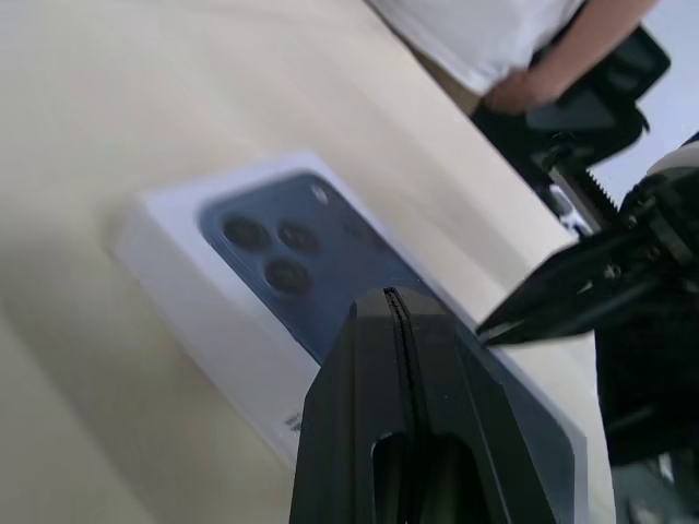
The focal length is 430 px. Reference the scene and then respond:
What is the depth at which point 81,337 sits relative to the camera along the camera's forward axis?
0.10 m

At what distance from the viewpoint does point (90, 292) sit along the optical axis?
0.11m

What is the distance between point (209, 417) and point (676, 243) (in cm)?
16.3

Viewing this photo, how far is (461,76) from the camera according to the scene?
0.62m

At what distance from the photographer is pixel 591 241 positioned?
0.16 meters

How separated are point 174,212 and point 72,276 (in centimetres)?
3.1

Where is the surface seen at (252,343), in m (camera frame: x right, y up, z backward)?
(-0.026, -0.021, -0.118)

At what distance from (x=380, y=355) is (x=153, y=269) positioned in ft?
0.26

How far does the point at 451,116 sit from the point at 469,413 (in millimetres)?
497

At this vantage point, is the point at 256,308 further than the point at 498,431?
Yes

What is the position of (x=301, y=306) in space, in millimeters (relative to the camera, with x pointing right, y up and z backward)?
(-14, -12, -128)

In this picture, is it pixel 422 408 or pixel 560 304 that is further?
pixel 560 304

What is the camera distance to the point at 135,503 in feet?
0.30

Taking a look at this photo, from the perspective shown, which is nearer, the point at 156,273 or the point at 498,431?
the point at 498,431

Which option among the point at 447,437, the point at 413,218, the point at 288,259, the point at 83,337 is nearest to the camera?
the point at 447,437

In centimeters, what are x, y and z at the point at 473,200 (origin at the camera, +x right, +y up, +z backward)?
(10.4, 5.5, -35.7)

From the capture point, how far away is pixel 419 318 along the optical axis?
7.9 cm

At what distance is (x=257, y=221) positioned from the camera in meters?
0.14

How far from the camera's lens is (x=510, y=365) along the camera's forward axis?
16.4 cm

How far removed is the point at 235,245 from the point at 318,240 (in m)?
0.03

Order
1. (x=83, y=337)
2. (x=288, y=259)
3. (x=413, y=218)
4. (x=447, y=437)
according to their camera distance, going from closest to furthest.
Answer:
(x=447, y=437) → (x=83, y=337) → (x=288, y=259) → (x=413, y=218)

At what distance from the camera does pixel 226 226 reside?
13.0 cm

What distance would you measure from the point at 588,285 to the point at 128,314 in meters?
0.15
